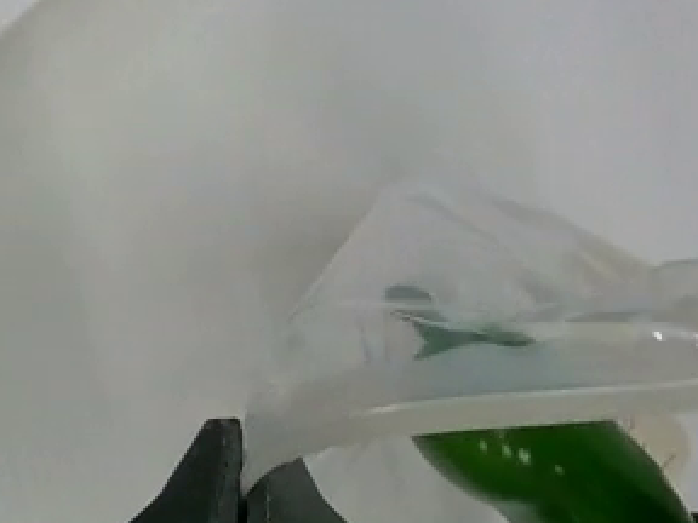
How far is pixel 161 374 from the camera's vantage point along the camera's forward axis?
1.093 ft

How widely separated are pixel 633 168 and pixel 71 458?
0.880 ft

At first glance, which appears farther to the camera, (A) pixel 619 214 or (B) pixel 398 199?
(A) pixel 619 214

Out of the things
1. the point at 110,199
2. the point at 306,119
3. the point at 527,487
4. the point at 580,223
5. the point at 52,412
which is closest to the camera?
the point at 527,487

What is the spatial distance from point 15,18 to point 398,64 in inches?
7.08

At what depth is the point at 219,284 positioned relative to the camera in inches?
13.67

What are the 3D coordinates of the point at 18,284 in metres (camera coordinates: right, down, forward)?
(-0.115, 0.008, 0.319)

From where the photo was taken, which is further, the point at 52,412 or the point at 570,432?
the point at 52,412

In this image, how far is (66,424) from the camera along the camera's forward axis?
0.317 meters

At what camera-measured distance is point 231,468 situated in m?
0.118

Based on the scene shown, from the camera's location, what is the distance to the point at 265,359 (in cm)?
34.9

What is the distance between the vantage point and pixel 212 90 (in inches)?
14.15

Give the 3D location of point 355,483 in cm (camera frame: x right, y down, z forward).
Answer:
(0.2, 8.4, 35.6)

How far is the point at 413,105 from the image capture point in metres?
0.392

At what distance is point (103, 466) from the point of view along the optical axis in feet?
1.048

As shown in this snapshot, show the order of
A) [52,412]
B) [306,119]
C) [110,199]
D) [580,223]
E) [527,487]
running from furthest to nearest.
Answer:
[580,223], [306,119], [110,199], [52,412], [527,487]

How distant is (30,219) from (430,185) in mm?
157

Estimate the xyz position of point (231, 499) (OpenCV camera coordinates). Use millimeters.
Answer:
(-13, 27, 106)

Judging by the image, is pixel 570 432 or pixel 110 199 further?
pixel 110 199

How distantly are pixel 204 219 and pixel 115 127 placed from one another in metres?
0.047

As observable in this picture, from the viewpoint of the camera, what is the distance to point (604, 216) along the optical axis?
419mm

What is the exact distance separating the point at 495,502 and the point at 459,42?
254 mm

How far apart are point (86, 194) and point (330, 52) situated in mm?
115
